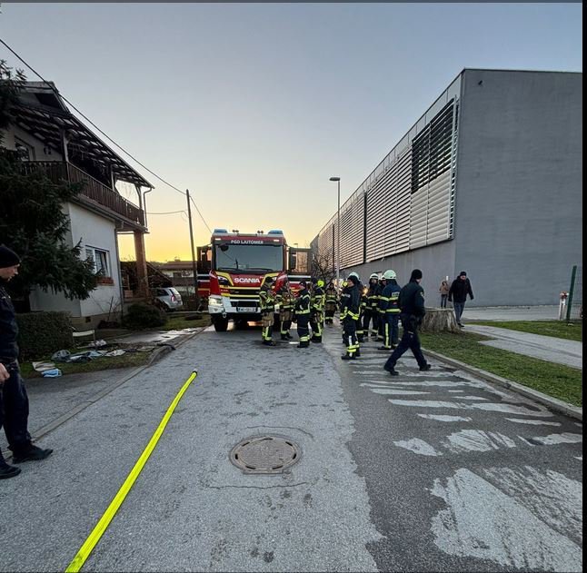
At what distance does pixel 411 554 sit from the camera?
1.82 meters

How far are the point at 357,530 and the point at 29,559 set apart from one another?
2.07m

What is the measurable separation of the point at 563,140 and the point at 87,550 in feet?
72.9

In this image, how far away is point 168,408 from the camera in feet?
13.4

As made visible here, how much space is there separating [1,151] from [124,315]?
7.14 metres

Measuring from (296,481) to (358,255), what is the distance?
3632cm

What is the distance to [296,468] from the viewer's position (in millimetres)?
2688

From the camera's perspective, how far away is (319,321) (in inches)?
344

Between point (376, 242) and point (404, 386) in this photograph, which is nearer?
point (404, 386)

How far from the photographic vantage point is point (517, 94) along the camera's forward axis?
14.9 m

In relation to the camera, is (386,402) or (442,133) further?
(442,133)

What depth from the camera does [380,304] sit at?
8.24 meters

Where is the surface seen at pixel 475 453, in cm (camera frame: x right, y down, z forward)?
(181, 166, 292)

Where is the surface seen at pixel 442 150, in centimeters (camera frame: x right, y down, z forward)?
(867, -791, 1708)

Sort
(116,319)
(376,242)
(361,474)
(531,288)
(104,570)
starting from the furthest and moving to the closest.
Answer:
(376,242), (531,288), (116,319), (361,474), (104,570)

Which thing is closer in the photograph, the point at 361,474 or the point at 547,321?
the point at 361,474

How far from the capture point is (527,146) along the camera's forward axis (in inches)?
598

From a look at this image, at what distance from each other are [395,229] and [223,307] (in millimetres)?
19408

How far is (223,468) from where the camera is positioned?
270 centimetres

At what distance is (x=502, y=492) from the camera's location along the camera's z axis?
2.38 m

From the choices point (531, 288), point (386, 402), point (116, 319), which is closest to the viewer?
point (386, 402)

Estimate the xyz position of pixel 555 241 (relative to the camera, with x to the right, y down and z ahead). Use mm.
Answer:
(13698, -2374, 15383)

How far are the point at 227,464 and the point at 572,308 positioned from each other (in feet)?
47.1
